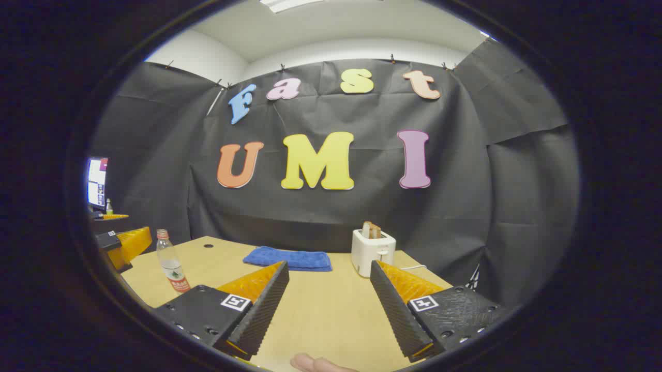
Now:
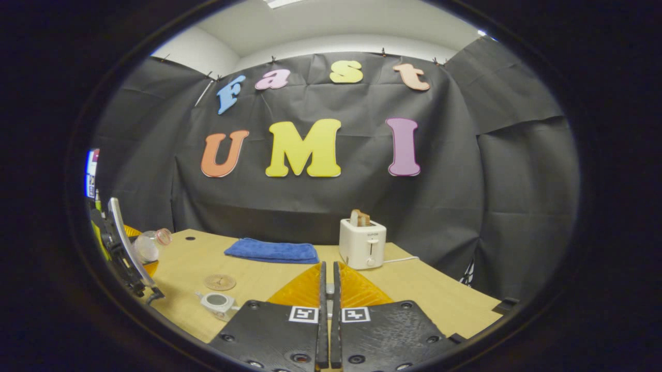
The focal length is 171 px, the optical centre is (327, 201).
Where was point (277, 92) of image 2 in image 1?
[289, 102]
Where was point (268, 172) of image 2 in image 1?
[283, 184]
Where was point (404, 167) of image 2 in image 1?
[415, 179]
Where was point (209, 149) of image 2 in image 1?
[224, 160]
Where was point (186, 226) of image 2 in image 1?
[204, 233]
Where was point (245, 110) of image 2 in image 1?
[259, 121]
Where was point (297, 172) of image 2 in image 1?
[311, 185]
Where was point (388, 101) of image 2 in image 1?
[399, 111]
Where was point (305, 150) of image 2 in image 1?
[319, 163]
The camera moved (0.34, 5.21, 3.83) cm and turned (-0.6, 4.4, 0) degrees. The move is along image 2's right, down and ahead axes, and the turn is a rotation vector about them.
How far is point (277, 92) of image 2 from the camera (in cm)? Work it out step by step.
In image 1: (289, 102)
Lens distortion: too large to triangulate
Depth by eye ≈ 76.1 cm
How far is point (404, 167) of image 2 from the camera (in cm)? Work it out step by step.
In image 1: (415, 179)
Lens distortion: too large to triangulate
Depth by eye ≈ 68.7 cm
